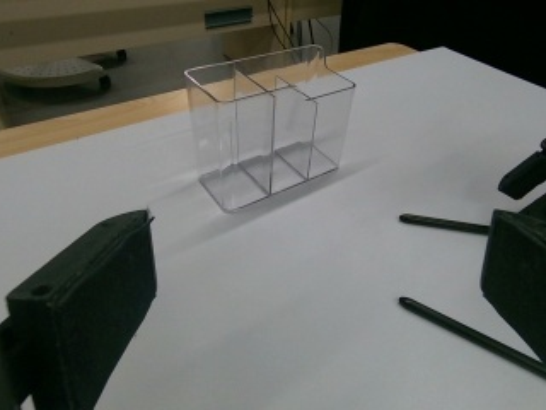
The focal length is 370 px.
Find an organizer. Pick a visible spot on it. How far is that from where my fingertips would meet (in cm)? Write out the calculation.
Where the fingertips would meet: pixel (312, 229), depth ≈ 11.4 cm
Organizer: pixel (270, 101), depth ≈ 26.3 cm
Ahead = object depth - fingertip depth = 26.3 - 11.4 = 14.9 cm
Right of the fingertips ≈ -1.7 cm
Down from the fingertips ≈ -8.0 cm
Total distance = sqrt(ahead^2 + right^2 + down^2) = sqrt(14.9^2 + (-1.7)^2 + (-8.0)^2) = 17.0 cm
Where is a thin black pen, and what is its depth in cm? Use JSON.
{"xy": [471, 335], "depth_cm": 23.1}
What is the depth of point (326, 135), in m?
0.322
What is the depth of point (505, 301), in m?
0.086
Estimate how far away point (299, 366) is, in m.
0.217
